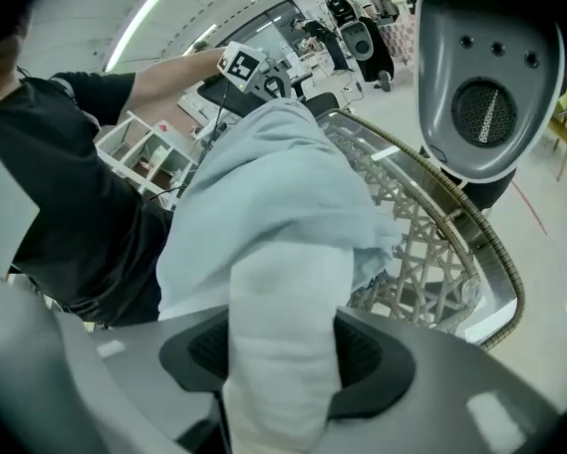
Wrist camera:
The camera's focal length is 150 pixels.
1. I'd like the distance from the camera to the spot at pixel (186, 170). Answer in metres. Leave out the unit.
2.186
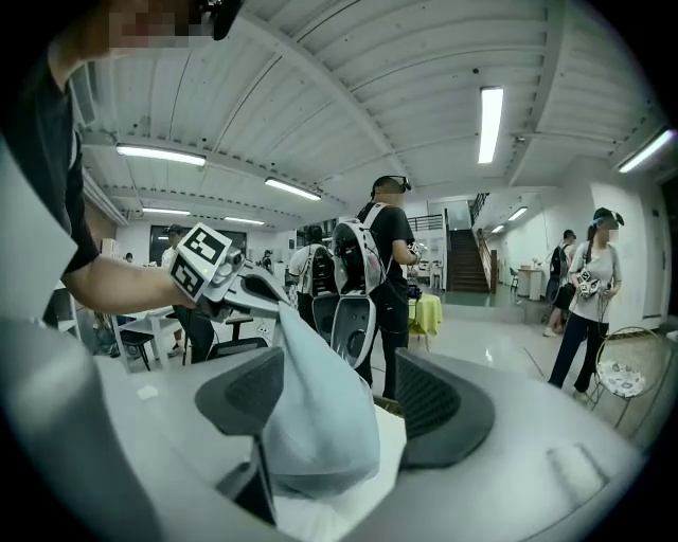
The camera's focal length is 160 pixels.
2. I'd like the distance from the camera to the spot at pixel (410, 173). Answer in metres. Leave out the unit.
2.592
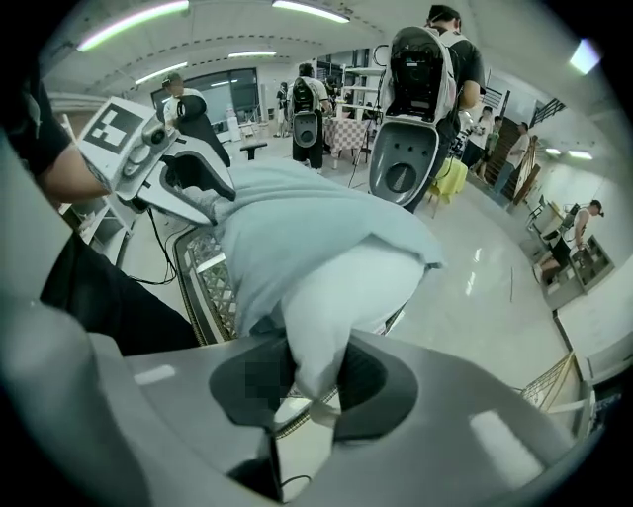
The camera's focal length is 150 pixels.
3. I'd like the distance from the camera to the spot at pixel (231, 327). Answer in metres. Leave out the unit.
0.280
